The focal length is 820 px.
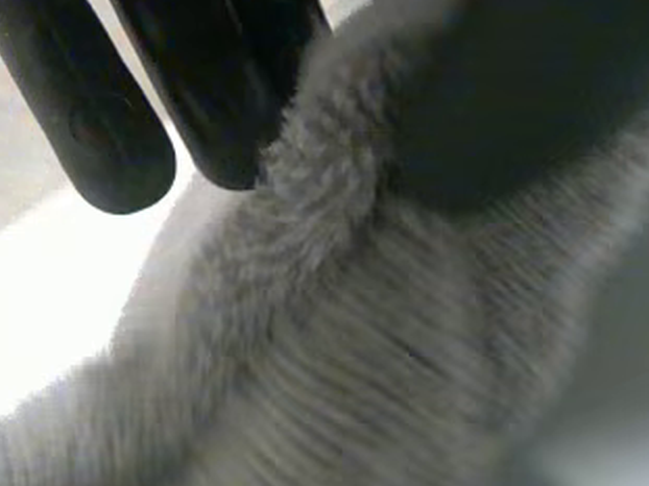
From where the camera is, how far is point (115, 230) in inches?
23.67

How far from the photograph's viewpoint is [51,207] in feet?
2.241

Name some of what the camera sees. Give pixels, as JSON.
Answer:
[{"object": "towel", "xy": [303, 443]}]

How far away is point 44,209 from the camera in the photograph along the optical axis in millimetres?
685

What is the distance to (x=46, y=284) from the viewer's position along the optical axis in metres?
0.572
